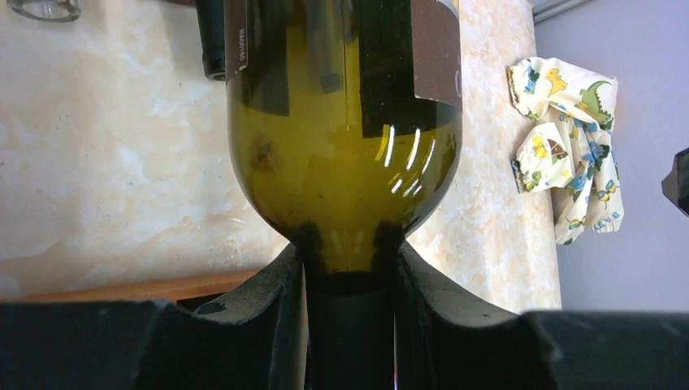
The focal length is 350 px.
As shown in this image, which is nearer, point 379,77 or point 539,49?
point 379,77

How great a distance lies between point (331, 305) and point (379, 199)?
0.034 metres

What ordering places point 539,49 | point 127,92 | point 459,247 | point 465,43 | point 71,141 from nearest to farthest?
point 71,141 < point 127,92 < point 459,247 < point 465,43 < point 539,49

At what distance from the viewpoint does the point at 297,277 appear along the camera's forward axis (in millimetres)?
103

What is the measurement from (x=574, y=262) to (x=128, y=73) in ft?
2.763

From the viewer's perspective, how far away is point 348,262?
0.320 feet

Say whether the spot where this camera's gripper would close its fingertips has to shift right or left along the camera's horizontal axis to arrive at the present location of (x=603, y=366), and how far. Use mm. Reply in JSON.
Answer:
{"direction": "right", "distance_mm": 22}

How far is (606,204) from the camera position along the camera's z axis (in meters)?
0.646

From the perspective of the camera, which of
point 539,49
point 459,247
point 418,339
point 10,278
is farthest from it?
point 539,49

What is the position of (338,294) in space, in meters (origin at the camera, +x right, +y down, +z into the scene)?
(-0.003, 0.028, 0.099)

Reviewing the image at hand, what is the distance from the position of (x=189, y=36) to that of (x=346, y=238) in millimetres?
245

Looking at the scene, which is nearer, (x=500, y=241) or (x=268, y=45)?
(x=268, y=45)

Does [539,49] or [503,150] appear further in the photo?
[539,49]

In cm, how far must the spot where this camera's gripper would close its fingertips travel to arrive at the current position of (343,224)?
6.0

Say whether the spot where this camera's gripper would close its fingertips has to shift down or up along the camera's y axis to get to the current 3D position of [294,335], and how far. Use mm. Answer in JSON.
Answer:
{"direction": "down", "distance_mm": 19}

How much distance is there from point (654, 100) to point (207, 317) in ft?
2.822

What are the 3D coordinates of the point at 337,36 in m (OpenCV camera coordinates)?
(-0.003, -0.036, 0.080)

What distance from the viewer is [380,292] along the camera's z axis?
102 mm

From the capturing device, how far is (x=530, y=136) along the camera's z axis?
618mm

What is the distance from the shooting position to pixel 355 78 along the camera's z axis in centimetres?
8.1

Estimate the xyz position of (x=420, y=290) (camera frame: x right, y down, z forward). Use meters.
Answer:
(0.017, 0.024, 0.087)

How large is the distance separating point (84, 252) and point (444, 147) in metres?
0.224

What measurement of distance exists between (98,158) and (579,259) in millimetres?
844

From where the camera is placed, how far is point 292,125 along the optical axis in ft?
0.275

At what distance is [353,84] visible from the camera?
0.266ft

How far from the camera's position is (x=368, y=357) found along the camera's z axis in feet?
0.326

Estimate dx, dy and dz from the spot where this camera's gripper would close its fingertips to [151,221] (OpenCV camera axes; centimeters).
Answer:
(-13.4, -0.2, 8.5)
